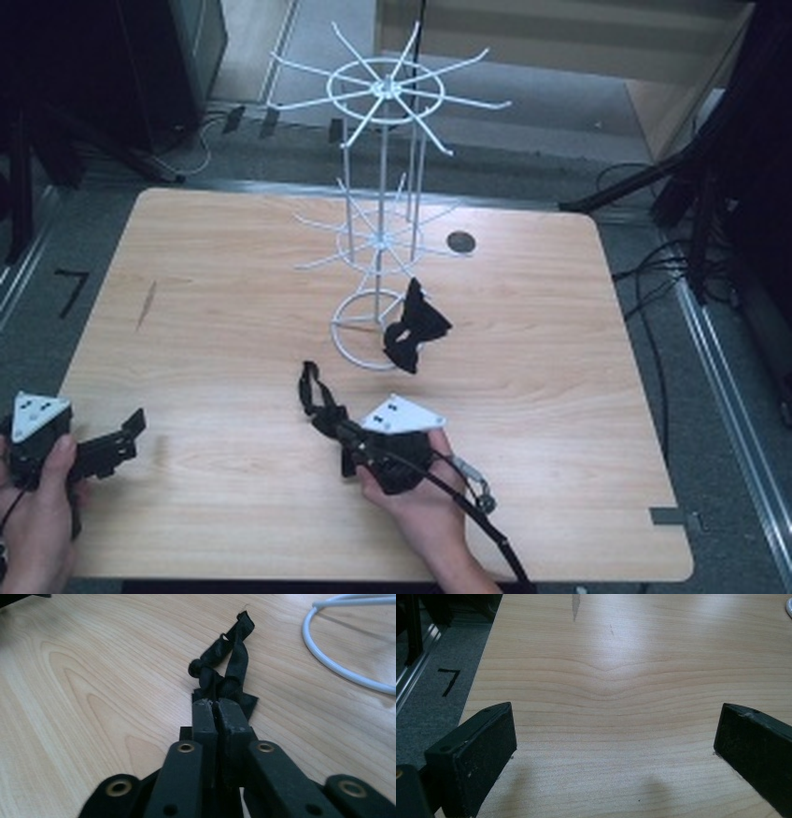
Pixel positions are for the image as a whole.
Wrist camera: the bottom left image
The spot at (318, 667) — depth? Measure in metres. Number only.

0.158

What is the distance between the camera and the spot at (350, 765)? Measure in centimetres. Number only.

11.3

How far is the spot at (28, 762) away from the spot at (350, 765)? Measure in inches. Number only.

8.0

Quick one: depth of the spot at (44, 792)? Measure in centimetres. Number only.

12.4

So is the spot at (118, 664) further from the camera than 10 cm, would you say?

yes

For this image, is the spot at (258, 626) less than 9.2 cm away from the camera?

no

